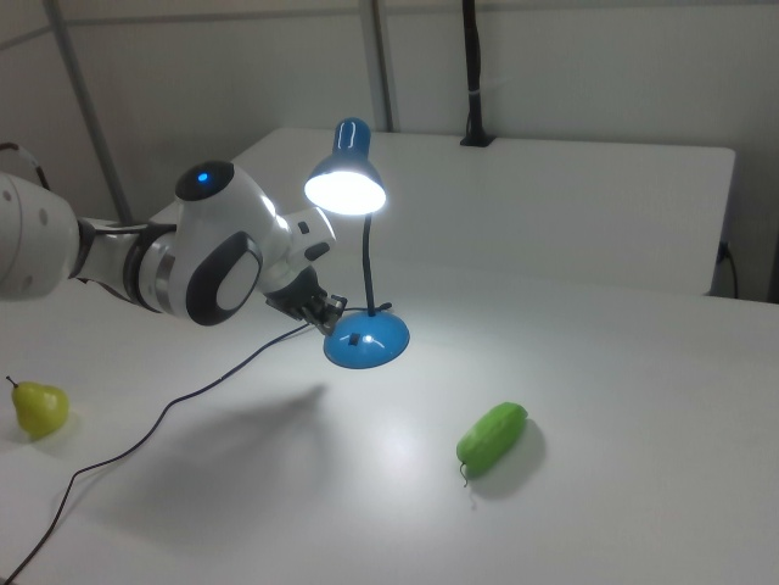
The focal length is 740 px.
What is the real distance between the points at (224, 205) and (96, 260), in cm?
15.2
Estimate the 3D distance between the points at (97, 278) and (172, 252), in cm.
9.1
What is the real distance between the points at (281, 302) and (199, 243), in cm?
19.2
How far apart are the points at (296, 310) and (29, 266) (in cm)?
45.7
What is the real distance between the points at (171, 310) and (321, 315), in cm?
27.9
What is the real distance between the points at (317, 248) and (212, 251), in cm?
15.6
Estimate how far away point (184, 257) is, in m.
0.801
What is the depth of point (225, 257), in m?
0.808
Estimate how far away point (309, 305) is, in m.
1.010
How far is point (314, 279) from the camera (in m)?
0.981
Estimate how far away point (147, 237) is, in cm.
84.8
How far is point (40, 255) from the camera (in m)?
0.608
